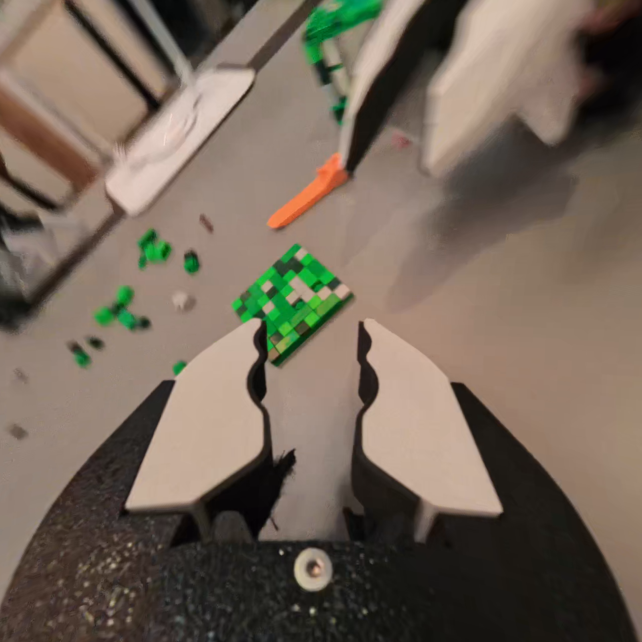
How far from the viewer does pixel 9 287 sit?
39.2 centimetres

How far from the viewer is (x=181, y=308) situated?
0.863 ft

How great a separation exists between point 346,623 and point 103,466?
5.6 cm

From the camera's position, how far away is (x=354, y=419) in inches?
6.27

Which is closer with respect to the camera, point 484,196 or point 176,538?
point 176,538

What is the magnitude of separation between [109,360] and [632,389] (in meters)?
0.336

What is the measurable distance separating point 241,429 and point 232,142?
0.369 meters

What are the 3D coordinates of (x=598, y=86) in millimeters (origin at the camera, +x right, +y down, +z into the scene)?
(139, -116, 176)

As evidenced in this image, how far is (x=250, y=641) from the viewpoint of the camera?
0.039 m

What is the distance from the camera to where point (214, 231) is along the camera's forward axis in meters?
0.297

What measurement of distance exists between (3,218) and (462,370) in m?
0.503

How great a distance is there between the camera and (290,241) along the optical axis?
24.5cm

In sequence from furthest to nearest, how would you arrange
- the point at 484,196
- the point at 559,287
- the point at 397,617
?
the point at 484,196 > the point at 559,287 > the point at 397,617

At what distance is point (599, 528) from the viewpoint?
107 millimetres

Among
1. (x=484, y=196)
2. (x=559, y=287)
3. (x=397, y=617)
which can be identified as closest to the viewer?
(x=397, y=617)

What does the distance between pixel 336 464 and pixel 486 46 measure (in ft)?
0.531

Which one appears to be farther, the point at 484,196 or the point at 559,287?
the point at 484,196

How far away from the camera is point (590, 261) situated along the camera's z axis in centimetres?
15.0

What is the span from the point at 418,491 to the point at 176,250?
0.311 metres

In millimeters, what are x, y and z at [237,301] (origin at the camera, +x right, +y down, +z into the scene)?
(-60, -13, 229)

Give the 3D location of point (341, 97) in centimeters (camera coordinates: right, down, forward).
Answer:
(1.5, -17.4, 26.9)

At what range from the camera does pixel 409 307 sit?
17.7cm

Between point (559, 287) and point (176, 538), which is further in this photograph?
point (559, 287)
